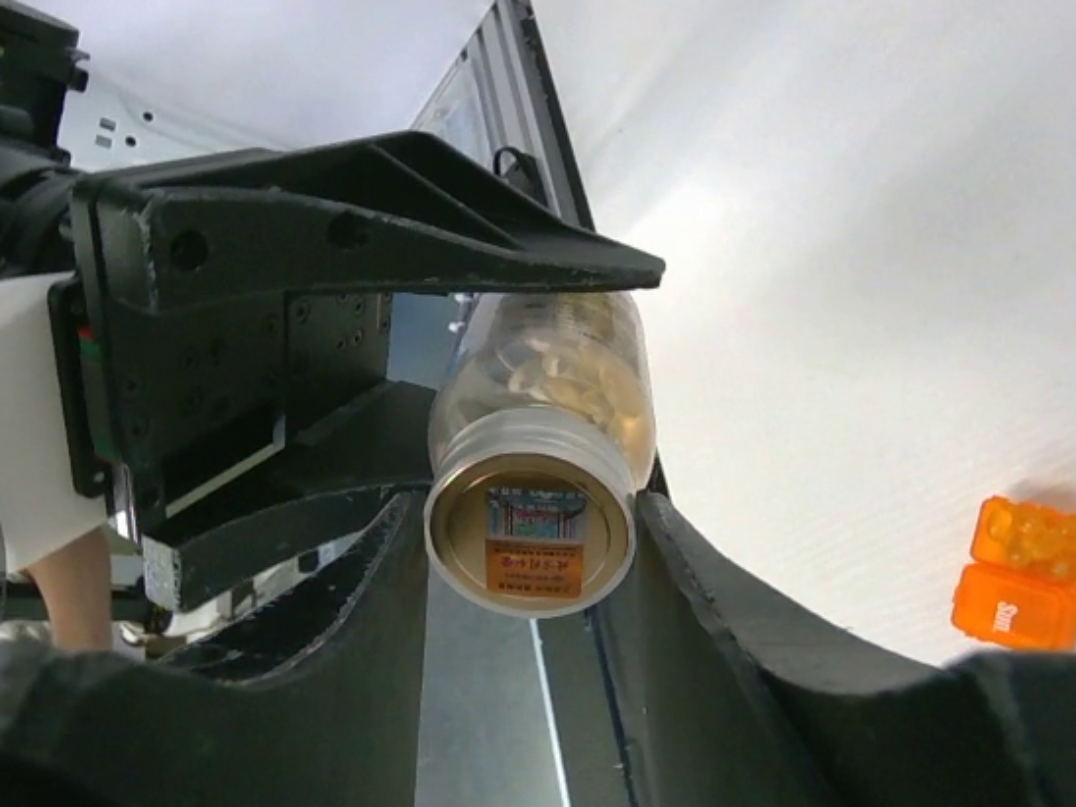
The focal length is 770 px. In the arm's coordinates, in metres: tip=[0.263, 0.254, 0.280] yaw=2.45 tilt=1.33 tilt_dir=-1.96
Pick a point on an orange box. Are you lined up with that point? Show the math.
Orange box: at (1012, 609)
Where the gripper would land if lowered vertically: (536, 505)
Gap right in the picture ≈ -0.007 m, after correcting for the viewing angle (in raw pixels, the point is right of the landing spot)
Gap up in the picture ≈ -0.012 m
Picture right, in the arm's axes = (cos(yaw), sin(yaw)) = (cos(2.45), sin(2.45)) = (-0.770, 0.638)
Picture up, in the arm's axes = (-sin(yaw), cos(yaw)) = (-0.638, -0.770)
Move = gap right × picture right + gap up × picture up = -0.007 × (-0.770, 0.638) + (-0.012) × (-0.638, -0.770) = (0.013, 0.005) m
Target = tip + move = (0.263, 0.254) + (0.013, 0.005) = (0.276, 0.259) m
Length of the move = √(0.013² + 0.005²) = 0.014 m
Lined up (within 0.02 m)? 0.014 < 0.02, so yes
